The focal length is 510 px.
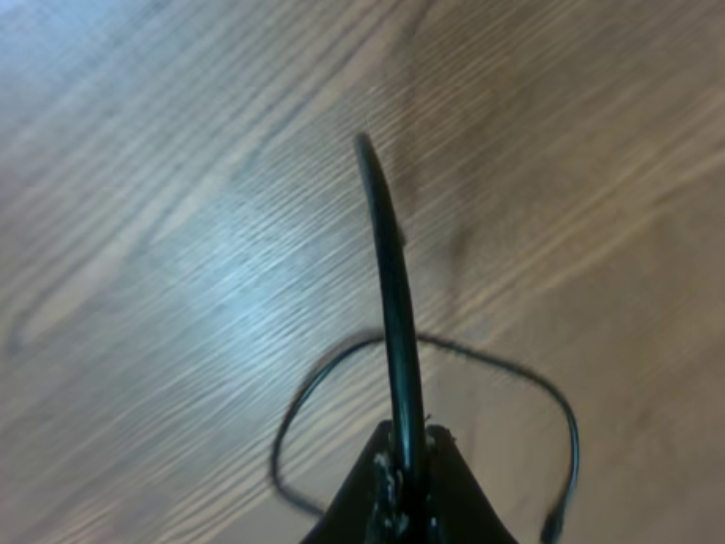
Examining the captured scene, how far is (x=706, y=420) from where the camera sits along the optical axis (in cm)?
33.3

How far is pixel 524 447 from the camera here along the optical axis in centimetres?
33.2

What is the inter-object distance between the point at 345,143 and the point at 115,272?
5.63 inches

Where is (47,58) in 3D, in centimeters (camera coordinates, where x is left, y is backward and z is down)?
(15.2, -26.4, -10.4)

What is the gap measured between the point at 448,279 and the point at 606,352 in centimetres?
11.8

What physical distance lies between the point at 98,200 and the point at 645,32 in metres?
0.31

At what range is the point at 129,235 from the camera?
0.940 feet

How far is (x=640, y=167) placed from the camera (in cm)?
28.4

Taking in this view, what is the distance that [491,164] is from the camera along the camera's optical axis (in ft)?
0.92

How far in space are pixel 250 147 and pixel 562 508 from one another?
1.033ft

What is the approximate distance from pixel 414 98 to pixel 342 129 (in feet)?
0.14

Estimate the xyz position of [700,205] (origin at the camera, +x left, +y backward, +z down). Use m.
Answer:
(-0.207, -0.291, -0.041)

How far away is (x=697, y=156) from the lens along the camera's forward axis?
11.15 inches

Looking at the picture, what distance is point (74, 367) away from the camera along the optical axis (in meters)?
0.31

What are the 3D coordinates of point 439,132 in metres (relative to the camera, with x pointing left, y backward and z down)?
(-0.043, -0.276, -0.076)

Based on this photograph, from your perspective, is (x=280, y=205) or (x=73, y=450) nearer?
(x=280, y=205)

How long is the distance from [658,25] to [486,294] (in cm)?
17.8

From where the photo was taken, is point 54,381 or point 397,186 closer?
point 397,186

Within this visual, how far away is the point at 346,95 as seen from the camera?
271 mm

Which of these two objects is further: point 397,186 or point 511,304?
point 511,304

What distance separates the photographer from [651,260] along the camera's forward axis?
0.30m
